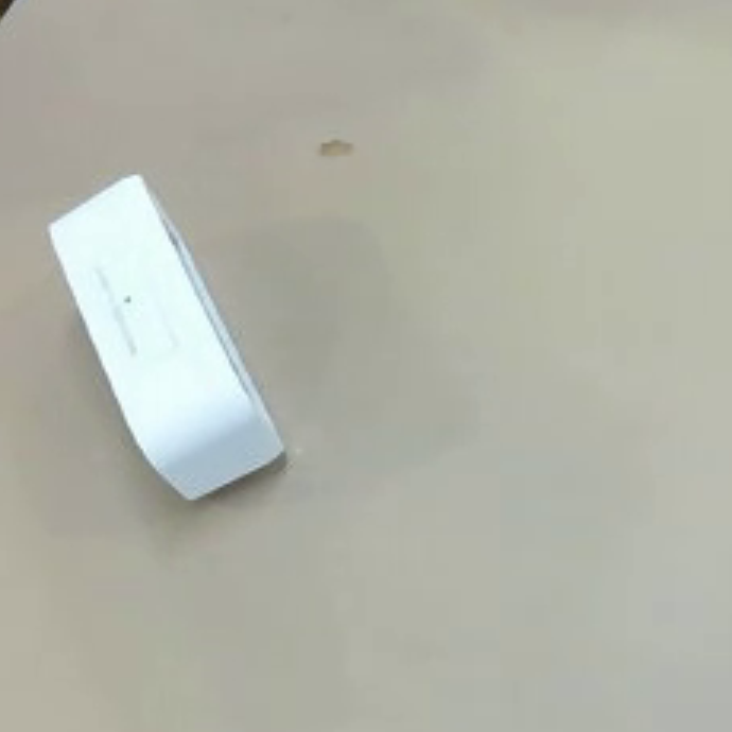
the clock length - 5.4 in
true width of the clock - 2.1 in
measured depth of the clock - 17.8 in
